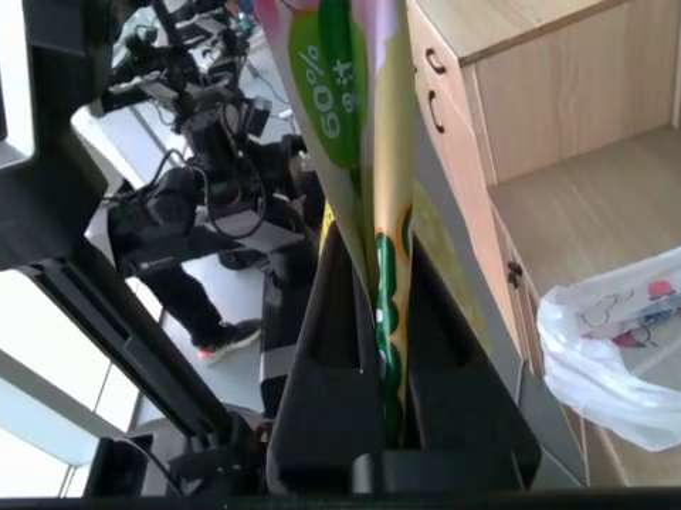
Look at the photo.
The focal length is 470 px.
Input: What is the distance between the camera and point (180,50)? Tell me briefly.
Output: I'd say 1.784m.
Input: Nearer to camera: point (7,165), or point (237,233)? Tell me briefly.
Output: Point (7,165) is in front.
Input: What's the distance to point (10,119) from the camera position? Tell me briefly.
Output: Roughly 0.223m.
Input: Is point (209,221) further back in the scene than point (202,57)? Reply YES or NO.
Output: NO
